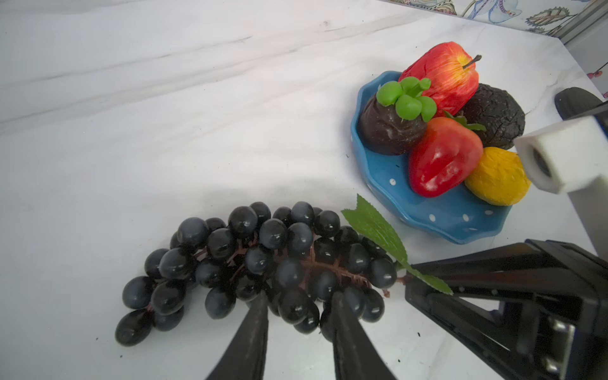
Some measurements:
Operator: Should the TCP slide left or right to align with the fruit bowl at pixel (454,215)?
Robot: Right
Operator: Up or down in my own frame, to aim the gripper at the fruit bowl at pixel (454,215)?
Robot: Down
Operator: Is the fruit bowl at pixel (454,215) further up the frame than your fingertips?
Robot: Yes
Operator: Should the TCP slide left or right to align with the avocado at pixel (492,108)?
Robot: Right
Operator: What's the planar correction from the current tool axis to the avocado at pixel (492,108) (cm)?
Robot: Right: 19.4 centimetres, up: 5.5 centimetres
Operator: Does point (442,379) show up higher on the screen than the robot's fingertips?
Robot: No
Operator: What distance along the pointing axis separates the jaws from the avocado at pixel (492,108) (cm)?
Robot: Roughly 16.2 centimetres
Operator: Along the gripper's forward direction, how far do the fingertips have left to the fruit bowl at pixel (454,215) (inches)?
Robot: Roughly 4.8 inches
